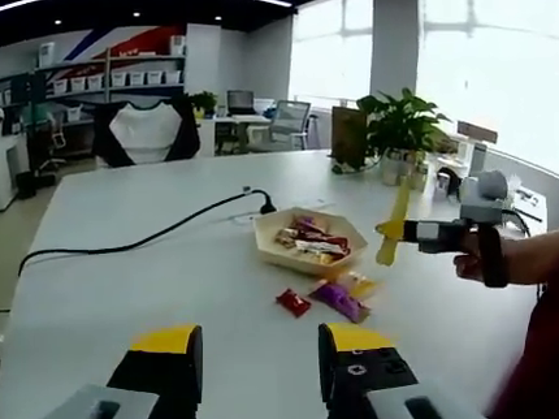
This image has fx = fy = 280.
- is the surface at [92, 199] more distant from the lens than the white table at [125, 286]
[A] No [B] Yes
- B
- is the surface at [272, 72] more distant from the lens than the surface at [96, 271]
[A] No [B] Yes
- B
- is the surface at [33, 214] more distant from the lens than the surface at [271, 406]
[A] Yes [B] No
- A
